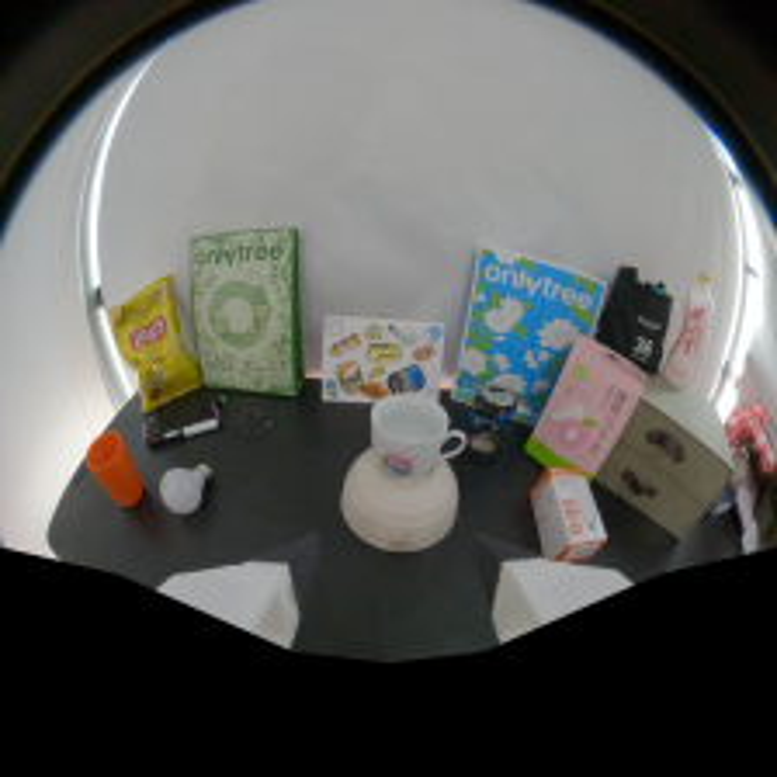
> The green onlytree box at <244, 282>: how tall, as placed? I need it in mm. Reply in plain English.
It's 279 mm tall.
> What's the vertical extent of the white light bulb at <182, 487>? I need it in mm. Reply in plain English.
It's 55 mm tall.
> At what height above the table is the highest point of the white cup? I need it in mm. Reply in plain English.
Its top is 140 mm up.
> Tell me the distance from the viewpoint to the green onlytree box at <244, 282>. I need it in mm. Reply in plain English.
The camera is 430 mm from the green onlytree box at <244, 282>.
